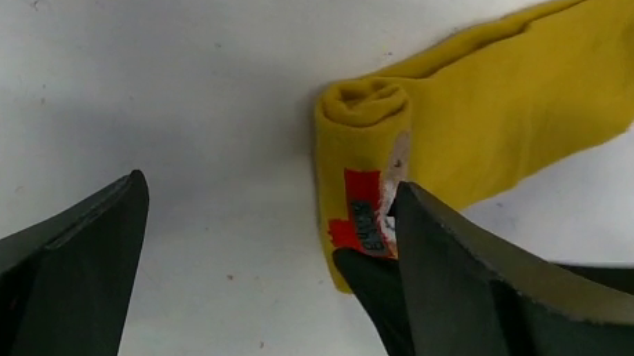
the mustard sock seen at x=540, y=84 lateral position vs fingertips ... right 115 mm
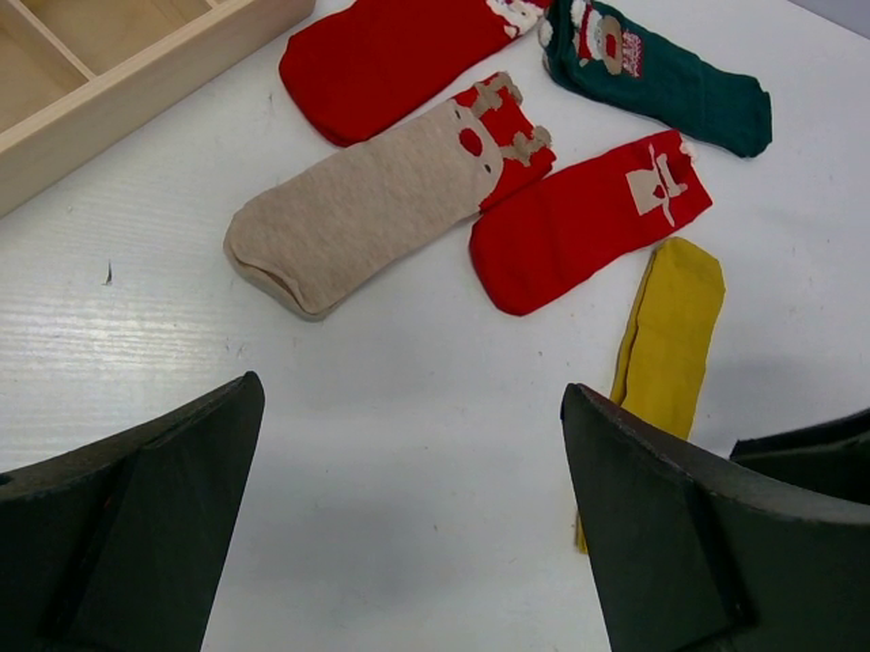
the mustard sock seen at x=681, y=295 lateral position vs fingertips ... right 211 mm
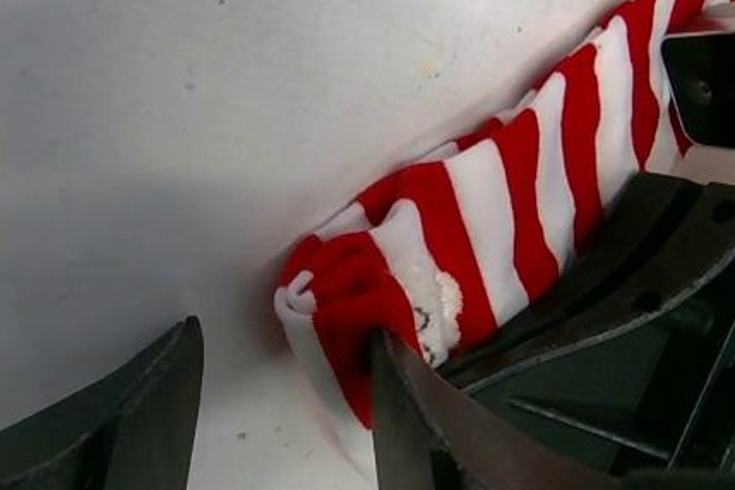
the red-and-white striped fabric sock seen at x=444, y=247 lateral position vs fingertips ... right 42 mm
